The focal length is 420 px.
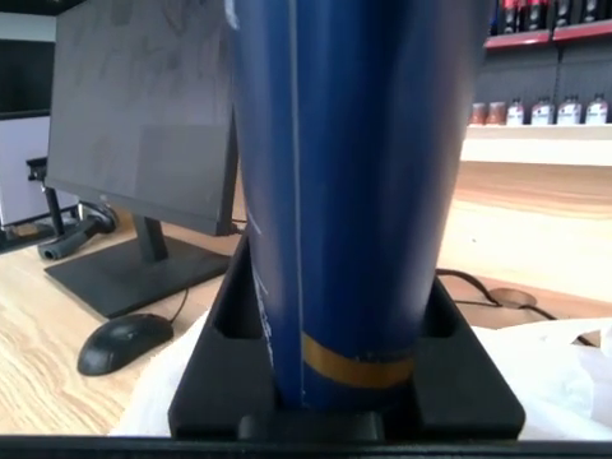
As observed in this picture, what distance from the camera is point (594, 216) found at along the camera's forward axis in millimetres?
414

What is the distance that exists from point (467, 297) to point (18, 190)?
100.1 cm

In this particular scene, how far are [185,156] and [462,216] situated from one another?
0.32m

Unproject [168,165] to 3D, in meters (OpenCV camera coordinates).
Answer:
(-0.146, -0.068, 0.442)

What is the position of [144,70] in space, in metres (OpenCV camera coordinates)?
(-0.188, -0.186, 0.481)

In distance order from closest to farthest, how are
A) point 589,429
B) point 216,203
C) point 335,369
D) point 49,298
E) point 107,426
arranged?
point 335,369 → point 589,429 → point 107,426 → point 216,203 → point 49,298

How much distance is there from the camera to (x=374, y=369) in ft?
0.21

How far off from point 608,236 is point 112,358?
1.596 ft

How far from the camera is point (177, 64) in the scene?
43.6cm

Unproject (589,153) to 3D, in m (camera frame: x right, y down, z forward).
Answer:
(0.209, -0.056, 0.311)

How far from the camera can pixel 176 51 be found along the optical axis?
438 millimetres

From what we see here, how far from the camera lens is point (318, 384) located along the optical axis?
0.07 m

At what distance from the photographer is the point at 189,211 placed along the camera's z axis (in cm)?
41.5

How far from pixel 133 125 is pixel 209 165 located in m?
0.17

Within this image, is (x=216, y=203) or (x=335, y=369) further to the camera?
(x=216, y=203)

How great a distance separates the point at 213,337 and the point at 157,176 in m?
0.41

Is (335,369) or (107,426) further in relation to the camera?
(107,426)

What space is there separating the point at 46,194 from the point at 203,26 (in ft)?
2.62

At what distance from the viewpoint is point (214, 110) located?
392 millimetres

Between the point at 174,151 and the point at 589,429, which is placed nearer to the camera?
the point at 589,429

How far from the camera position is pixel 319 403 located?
0.220 ft

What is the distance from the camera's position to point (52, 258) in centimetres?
65.3

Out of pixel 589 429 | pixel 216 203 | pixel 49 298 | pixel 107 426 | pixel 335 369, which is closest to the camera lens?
pixel 335 369
